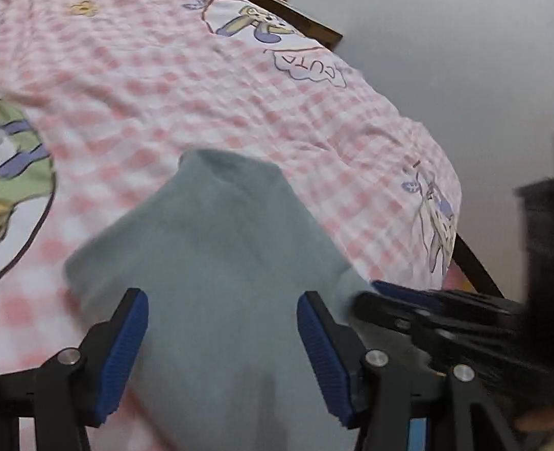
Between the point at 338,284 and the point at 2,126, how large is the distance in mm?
296

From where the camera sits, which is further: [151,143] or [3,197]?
[151,143]

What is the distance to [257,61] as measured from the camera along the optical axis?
1.543 ft

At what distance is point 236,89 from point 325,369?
0.402m

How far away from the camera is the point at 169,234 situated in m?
0.161

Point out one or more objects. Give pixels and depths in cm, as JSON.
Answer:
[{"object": "grey pants", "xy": [229, 274], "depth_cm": 16.7}, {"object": "pink checked bed sheet", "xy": [183, 70], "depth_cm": 37.5}]

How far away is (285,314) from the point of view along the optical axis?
0.561 ft

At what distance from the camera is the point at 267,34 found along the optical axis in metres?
0.539

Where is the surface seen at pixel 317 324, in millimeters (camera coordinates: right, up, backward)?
(14, -32, -98)

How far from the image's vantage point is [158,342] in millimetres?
134

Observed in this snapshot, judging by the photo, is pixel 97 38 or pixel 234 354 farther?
pixel 97 38

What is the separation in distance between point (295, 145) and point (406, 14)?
1645 millimetres

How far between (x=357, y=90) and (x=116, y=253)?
0.523m

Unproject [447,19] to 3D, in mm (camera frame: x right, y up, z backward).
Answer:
(1006, 1093, -1266)

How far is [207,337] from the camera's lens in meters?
0.146

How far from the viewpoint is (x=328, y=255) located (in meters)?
0.209

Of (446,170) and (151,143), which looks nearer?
(151,143)

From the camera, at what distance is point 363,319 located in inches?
7.32
